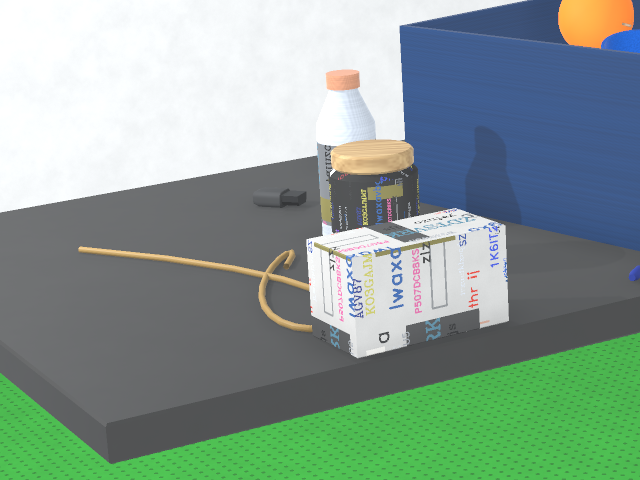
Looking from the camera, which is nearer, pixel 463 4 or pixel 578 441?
pixel 578 441

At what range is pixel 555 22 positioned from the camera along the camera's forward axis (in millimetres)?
1898

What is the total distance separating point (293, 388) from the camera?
1.339 m

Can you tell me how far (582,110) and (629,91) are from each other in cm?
5.8

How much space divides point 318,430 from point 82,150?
122.2 cm

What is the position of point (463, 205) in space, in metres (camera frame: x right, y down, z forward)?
(0.135, -0.032, 1.755)

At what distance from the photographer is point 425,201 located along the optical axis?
1796 millimetres

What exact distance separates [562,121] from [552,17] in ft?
0.950

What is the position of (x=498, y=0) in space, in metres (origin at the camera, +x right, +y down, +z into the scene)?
(0.445, -0.597, 4.669)

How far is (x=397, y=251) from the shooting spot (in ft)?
4.496

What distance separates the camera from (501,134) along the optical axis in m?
1.695

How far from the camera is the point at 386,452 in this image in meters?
3.132

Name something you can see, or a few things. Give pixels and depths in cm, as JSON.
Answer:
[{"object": "plug", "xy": [278, 197], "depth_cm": 180.8}]

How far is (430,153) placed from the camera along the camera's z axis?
177.5 centimetres

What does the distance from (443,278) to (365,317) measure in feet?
0.231

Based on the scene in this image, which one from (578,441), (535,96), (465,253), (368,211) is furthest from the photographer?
(578,441)

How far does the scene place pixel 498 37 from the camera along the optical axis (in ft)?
5.485

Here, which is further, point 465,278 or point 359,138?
point 359,138
